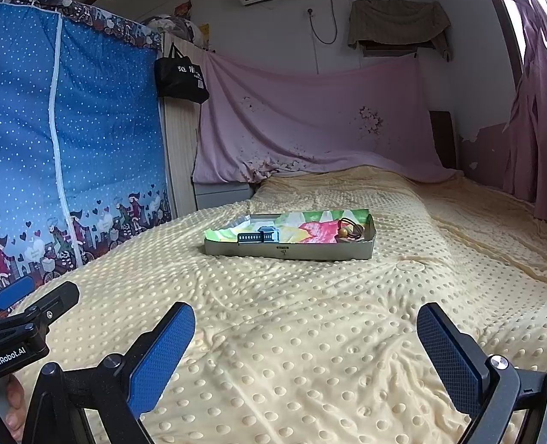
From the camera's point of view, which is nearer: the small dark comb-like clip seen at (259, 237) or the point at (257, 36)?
The nearer one is the small dark comb-like clip seen at (259, 237).

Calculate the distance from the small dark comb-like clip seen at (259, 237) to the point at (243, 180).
~47.4 inches

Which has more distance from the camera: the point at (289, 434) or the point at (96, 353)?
The point at (96, 353) lies farther out.

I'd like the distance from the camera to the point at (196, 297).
Looks like 15.0 inches.

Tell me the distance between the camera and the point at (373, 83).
66.3 inches.

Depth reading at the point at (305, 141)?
Looks like 69.5 inches.

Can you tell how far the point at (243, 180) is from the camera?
Depth: 65.7 inches.

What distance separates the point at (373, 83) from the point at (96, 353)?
About 83.0 inches apart.

